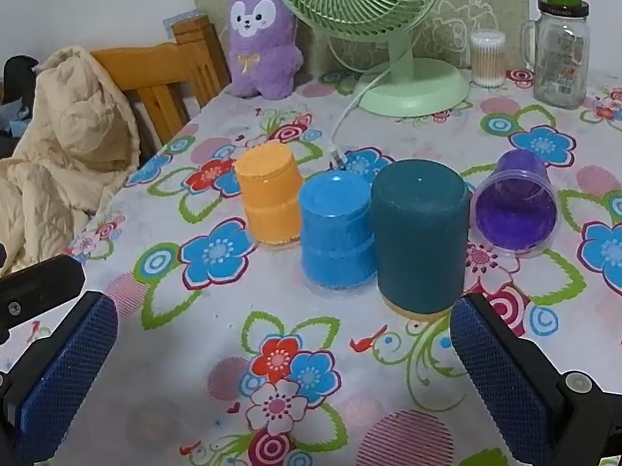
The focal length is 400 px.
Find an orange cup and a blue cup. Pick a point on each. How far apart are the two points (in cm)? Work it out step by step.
Orange cup: pixel (268, 195), depth: about 34.7 cm
Blue cup: pixel (337, 230), depth: about 28.1 cm
Gap in the image plane: about 5.6 cm
Depth gap = 34.7 - 28.1 = 6.6 cm
Total distance = sqrt(gap in the image plane^2 + depth gap^2) = sqrt(5.6^2 + 6.6^2) = 8.7 cm
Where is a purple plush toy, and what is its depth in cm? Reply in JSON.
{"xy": [260, 38], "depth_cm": 62.2}
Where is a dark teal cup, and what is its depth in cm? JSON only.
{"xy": [420, 233], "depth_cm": 22.4}
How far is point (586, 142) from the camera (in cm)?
37.9
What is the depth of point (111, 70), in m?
0.86
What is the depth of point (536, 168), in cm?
27.8
